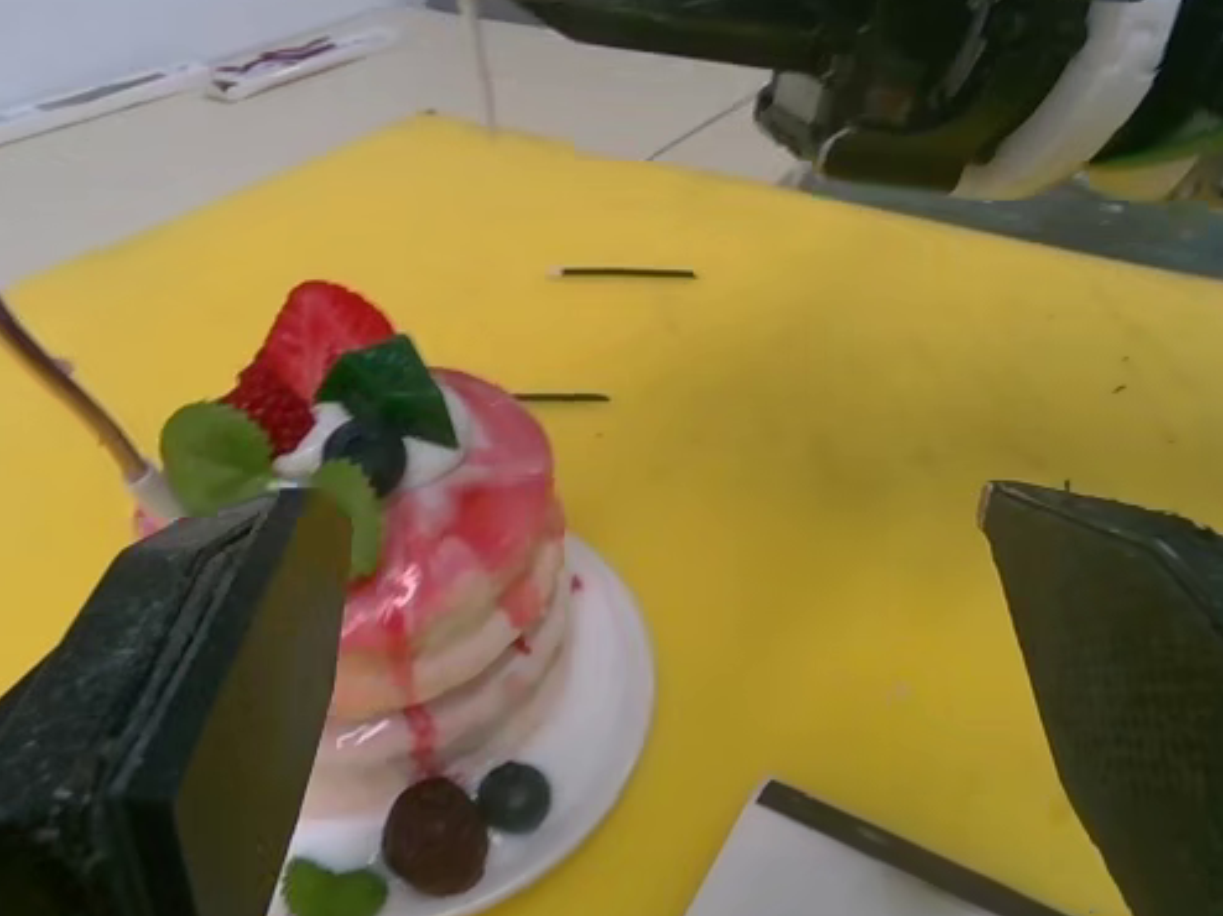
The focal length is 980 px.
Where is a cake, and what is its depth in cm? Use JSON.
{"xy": [434, 456], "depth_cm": 18.2}
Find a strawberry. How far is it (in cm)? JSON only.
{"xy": [323, 320], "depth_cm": 19.7}
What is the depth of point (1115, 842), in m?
0.080
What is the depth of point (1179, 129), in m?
0.170
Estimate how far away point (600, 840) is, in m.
0.200
